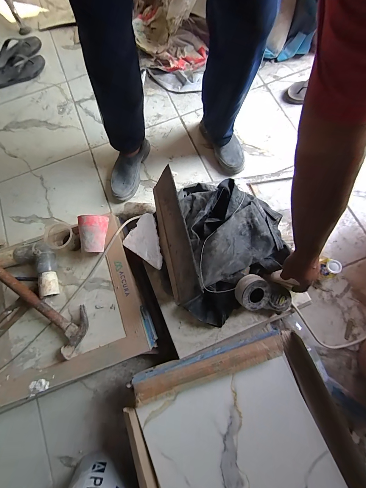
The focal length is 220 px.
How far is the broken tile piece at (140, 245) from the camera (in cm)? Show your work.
Edges: (123, 241), (161, 268)
True size ≈ 13.2 cm
Size in pixels = √((161 - 123)² + (268 - 241)²) = 47 px
Distance from the camera = focal length · true size / size in pixels = 220 · 13.2 / 47 = 61.8 cm
